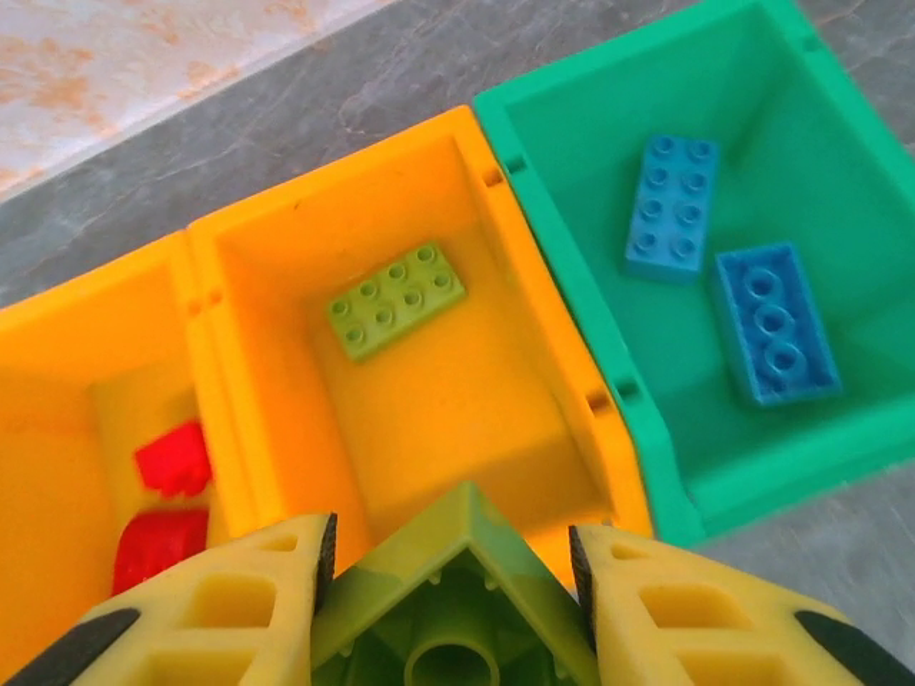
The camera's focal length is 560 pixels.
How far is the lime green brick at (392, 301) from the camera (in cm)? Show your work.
Actual span ≈ 6.3 cm
Edges: (337, 335), (450, 266)
Span in the image = √((450 - 337)² + (335 - 266)²) = 132 px
Depth = focal length × actual span / span in the image = 560 × 6.3 / 132 = 26.7 cm
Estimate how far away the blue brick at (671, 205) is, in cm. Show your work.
Actual span ≈ 6.6 cm
Edges: (660, 278), (683, 137)
Span in the image = √((683 - 660)² + (278 - 137)²) = 143 px
Depth = focal length × actual span / span in the image = 560 × 6.6 / 143 = 25.8 cm
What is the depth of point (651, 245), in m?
0.243
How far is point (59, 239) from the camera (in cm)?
32.4
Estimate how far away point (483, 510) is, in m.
0.086
